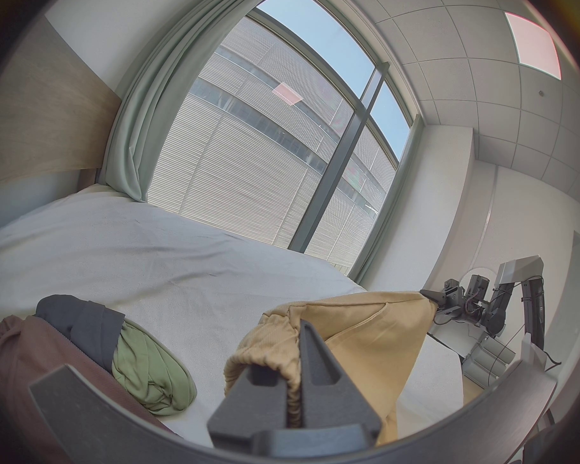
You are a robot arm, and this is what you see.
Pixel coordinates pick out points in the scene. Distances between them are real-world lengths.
Pixel (289, 95) and pixel (328, 266) sit about 1.5 m from each other.
Depth-wise, of pixel (320, 245) and pixel (188, 354), the nearer is pixel (188, 354).
Seen from the camera, pixel (229, 218) lies at a depth of 1.2 m.
The depth of pixel (328, 266) is 1.5 m.
Of pixel (289, 95) and pixel (337, 116), the one in front from the camera's view is pixel (289, 95).
In the real scene, pixel (229, 218) and pixel (320, 245) are separated by 1.0 m, point to point.
Pixel (426, 255) appears at a camera distance of 1.6 m.
